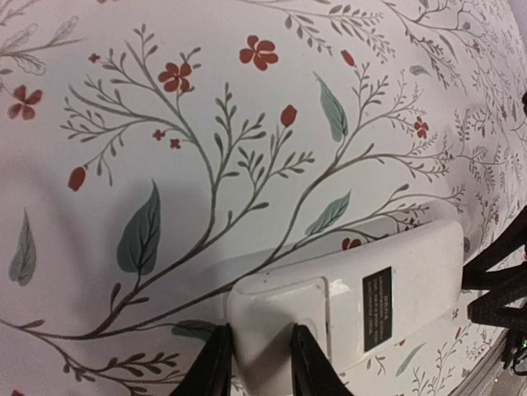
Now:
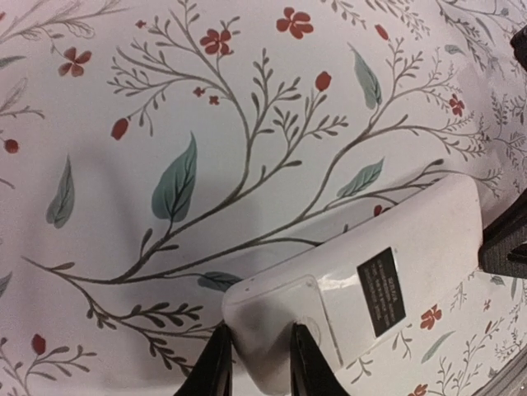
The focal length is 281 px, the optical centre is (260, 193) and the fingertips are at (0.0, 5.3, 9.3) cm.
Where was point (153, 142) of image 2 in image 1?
[113, 192]
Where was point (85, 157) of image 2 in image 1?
[43, 211]
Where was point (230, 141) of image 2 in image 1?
[194, 187]
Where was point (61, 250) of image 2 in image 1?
[28, 308]
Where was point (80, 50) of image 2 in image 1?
[30, 89]
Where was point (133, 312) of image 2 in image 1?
[110, 364]
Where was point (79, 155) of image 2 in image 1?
[36, 208]
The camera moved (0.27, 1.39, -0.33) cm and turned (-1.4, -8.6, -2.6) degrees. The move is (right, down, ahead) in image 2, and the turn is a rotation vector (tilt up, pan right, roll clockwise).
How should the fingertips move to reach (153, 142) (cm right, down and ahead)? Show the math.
Match in image 1: (113, 192)
Lens distortion: large, but it has little effect on this depth
With the camera's turn undone = (113, 192) rotated by (1.4, 8.6, 2.6) degrees = (163, 180)
Disparity in y = 180 - 142 = 38 px
Pixels from centre = 180 - 193 = -13 px
Depth = (focal length · move down - pixels from centre · move ahead) / disparity = (281 · 1.39 - (-13) · (-0.33)) / 38 = (390.59 - 4.29) / 38 = 386.3 / 38 = 10.2 cm
Right of the camera ≈ -4.1 cm
Down from the camera ≈ -2.0 cm
Offset = (right, down, depth) - fingertips = (-4.1, -2.0, 10.2) - (0.0, 5.3, 9.3) = (-4.1, -7.3, 0.9) cm
Would closing now pinch that exact spot? no
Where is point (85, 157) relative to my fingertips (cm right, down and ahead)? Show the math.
Match in image 1: (43, 211)
Lens distortion: too large to triangulate
Estimated depth ≈ 8.9 cm
Right of the camera ≈ -6.4 cm
Down from the camera ≈ -1.3 cm
Offset = (right, down, depth) - fingertips = (-6.4, -1.3, 8.9) - (0.0, 5.3, 9.3) = (-6.4, -6.6, -0.4) cm
Would closing now pinch that exact spot? no
